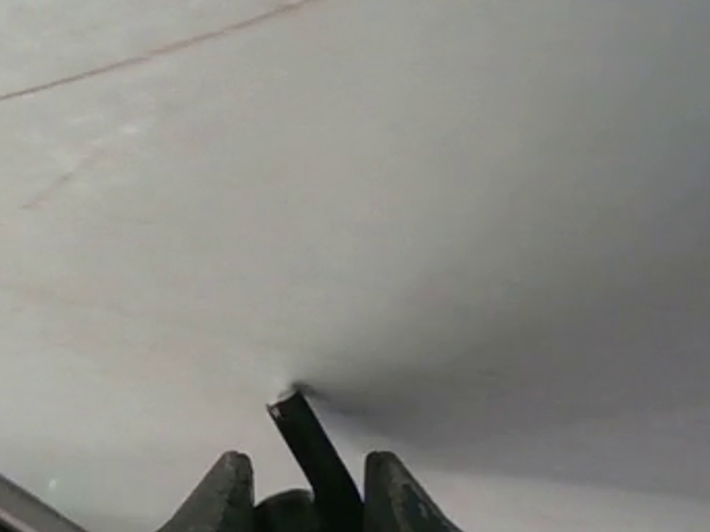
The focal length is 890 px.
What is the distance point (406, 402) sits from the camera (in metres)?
0.136

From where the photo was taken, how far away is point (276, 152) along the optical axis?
98mm

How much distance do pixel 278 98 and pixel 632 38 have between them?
1.36 inches

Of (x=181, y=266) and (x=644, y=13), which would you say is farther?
(x=181, y=266)

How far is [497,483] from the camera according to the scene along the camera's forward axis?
15.0 cm

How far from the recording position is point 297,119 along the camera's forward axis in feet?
0.305

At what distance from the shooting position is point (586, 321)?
10.5 centimetres

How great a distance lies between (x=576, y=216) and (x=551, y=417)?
0.142 feet

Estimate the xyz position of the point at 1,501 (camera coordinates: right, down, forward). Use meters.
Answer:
(-0.114, 0.075, 0.274)

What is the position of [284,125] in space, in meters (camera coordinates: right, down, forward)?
(-0.007, -0.014, 0.094)

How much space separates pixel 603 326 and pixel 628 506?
0.165 feet

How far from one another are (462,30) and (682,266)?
0.035 m

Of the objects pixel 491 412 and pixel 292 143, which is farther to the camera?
pixel 491 412

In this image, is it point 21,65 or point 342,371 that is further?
point 342,371

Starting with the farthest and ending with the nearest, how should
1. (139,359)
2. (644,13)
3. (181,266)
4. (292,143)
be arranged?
1. (139,359)
2. (181,266)
3. (292,143)
4. (644,13)

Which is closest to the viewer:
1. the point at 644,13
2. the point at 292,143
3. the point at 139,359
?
the point at 644,13

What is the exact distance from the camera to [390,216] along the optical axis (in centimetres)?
10.1

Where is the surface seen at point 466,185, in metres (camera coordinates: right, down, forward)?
(0.011, -0.008, 0.093)

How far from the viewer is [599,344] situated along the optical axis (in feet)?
0.355

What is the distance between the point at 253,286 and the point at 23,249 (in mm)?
39

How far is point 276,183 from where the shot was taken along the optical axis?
4.04 inches

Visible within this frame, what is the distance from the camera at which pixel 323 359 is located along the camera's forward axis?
13.4 cm

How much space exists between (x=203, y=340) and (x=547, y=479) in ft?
0.195
